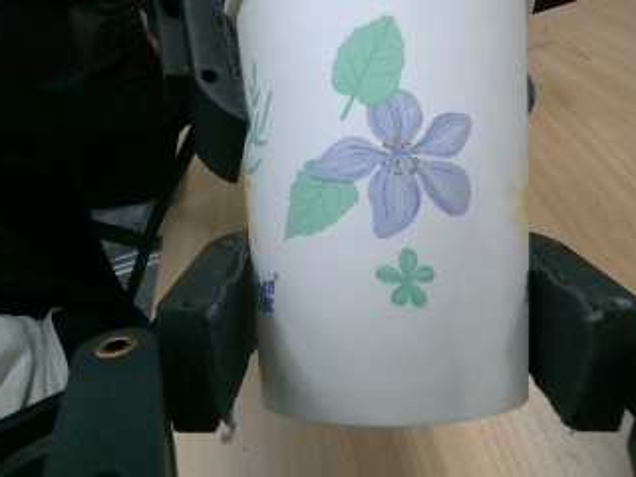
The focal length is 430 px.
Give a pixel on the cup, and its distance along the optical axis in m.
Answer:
(392, 229), 0.067 m

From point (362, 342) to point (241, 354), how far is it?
0.023 m

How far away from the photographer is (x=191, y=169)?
420 mm

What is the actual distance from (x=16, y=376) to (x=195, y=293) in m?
0.266

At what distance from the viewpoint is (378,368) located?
0.224 feet

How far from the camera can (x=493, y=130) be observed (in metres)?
0.068

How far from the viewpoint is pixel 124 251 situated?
4.588 ft

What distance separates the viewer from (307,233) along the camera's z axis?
0.237ft

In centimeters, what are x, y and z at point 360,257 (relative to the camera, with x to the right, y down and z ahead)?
(0.7, 0.3, 6.9)

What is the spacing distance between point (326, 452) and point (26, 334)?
8.88 inches

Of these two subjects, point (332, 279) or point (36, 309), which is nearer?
point (332, 279)

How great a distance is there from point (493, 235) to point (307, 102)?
0.037m

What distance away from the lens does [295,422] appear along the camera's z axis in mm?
219

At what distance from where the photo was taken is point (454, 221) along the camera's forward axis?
0.066m

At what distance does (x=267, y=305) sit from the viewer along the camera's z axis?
0.080 meters

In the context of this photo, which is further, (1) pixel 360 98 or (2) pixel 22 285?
(2) pixel 22 285

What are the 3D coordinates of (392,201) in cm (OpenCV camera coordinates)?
(1.2, -0.6, 6.6)

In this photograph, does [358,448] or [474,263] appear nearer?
[474,263]
